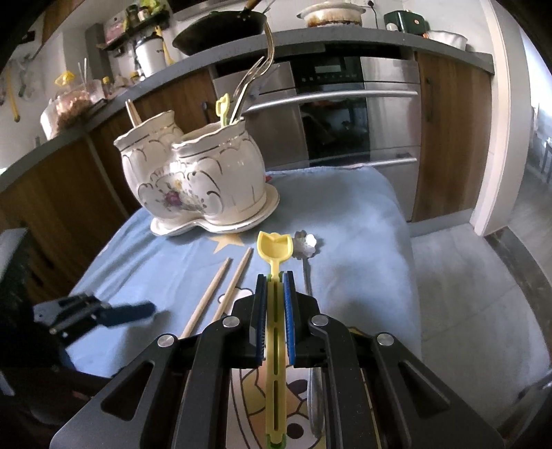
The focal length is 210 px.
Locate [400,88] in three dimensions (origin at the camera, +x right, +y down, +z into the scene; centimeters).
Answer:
(35.7, -40.3, 43.5)

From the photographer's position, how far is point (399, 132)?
1.711 feet

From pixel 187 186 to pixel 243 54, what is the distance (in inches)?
16.77

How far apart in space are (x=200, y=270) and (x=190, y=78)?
1.651ft

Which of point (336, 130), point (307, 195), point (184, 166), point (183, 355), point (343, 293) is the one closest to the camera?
point (183, 355)

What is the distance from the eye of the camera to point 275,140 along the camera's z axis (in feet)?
1.801

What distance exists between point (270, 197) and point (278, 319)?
16.6 centimetres

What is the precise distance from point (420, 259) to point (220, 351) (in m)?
0.903

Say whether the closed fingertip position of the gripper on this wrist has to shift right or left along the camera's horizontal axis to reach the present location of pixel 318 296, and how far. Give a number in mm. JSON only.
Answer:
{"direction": "right", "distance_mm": 32}

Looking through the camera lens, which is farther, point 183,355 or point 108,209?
point 108,209

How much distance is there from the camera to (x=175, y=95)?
1.450 ft

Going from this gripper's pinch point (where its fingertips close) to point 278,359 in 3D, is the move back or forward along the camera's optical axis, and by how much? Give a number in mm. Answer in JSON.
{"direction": "back", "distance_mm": 44}

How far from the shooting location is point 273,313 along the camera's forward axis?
10.4cm

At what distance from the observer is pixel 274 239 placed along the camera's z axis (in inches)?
5.89

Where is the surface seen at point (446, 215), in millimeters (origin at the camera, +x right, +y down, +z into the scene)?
(763, -59, 725)

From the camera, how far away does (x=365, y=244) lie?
0.605ft

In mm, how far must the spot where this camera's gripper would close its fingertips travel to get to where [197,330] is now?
85

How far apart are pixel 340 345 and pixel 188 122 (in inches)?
23.73

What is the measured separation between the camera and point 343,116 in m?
0.505

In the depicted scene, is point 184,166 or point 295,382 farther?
point 184,166

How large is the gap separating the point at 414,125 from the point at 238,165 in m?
0.620

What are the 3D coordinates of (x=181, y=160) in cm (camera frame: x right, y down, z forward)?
(-9.1, -6.5, 18.3)

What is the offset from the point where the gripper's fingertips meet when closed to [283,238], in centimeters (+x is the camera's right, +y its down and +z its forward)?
(0.4, -2.9, 2.2)

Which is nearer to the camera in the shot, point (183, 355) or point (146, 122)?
point (183, 355)

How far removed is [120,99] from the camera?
395 millimetres

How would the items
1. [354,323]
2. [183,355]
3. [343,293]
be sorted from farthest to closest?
[343,293] > [354,323] > [183,355]

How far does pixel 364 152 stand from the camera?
0.570 meters
